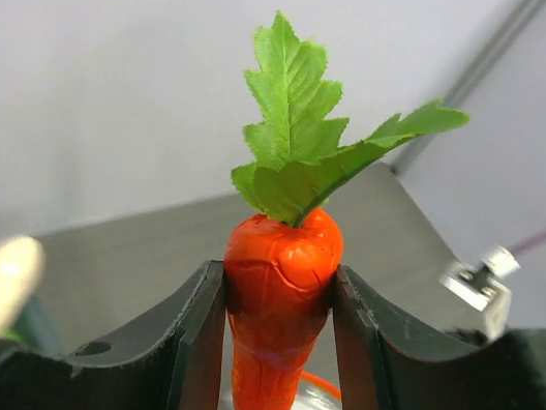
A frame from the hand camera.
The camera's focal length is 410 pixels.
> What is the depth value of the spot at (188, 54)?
472 millimetres.
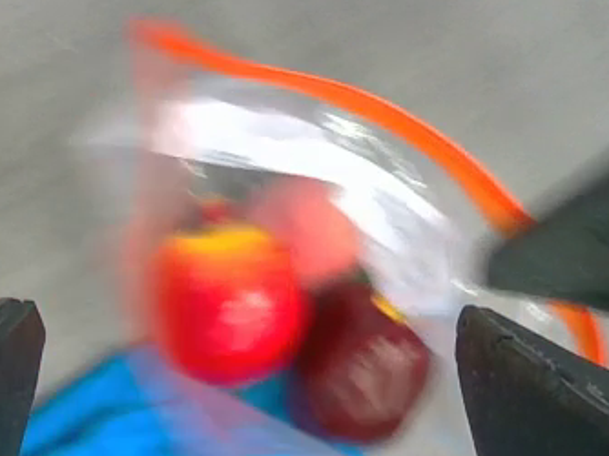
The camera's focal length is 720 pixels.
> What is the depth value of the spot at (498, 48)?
485 millimetres.
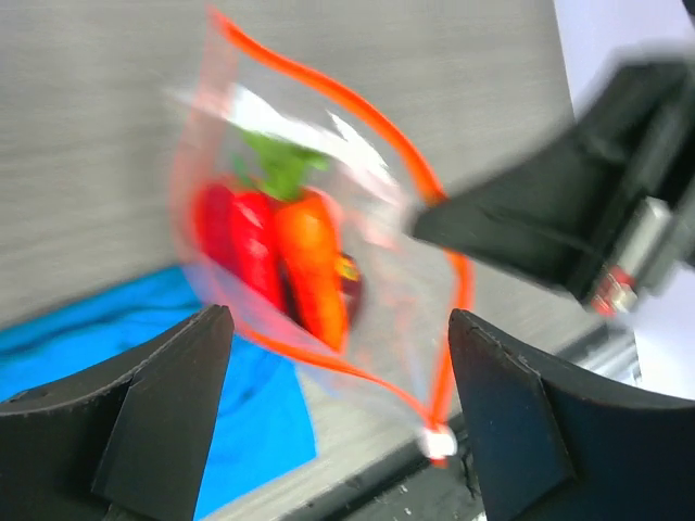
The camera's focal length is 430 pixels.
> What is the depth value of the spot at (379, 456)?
481 millimetres.
